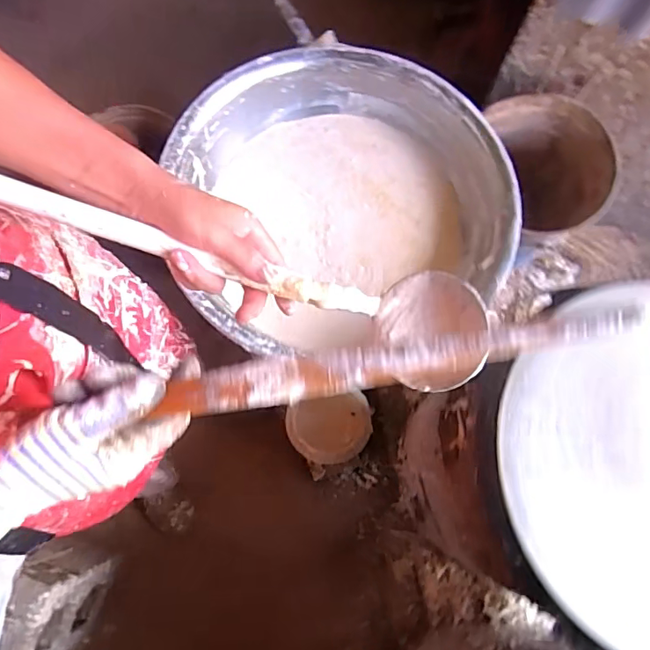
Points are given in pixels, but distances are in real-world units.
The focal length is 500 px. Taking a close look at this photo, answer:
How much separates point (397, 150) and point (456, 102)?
12.7 centimetres

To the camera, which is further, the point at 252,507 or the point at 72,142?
the point at 252,507

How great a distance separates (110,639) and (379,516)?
685 millimetres

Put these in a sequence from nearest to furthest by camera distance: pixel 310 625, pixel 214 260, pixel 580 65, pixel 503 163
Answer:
pixel 214 260 < pixel 503 163 < pixel 580 65 < pixel 310 625

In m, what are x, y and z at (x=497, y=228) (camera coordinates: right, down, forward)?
(0.261, -0.147, 0.764)

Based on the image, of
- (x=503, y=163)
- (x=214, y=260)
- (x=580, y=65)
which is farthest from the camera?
(x=580, y=65)

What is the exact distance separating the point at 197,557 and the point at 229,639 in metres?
0.20

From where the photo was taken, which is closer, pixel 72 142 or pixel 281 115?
pixel 72 142

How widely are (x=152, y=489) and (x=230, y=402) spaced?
882mm

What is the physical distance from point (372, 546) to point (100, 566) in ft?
1.98

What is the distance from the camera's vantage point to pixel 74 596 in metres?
0.96

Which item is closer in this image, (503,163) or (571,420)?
(571,420)

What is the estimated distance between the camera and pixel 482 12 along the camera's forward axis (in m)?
1.66

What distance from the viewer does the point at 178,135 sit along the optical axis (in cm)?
75.6

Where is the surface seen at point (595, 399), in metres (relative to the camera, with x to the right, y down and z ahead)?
(0.275, 0.076, 0.509)

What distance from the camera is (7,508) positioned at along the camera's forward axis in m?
0.30

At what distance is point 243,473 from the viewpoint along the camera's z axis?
4.257ft

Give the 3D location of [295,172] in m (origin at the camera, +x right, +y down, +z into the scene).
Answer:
(-0.050, -0.259, 0.859)

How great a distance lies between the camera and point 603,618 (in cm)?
45.5

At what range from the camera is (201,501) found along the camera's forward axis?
129.0 cm

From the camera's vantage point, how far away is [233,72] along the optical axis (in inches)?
30.76

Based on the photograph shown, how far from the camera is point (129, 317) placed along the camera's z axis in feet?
1.92

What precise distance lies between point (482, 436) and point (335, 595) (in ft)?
2.83
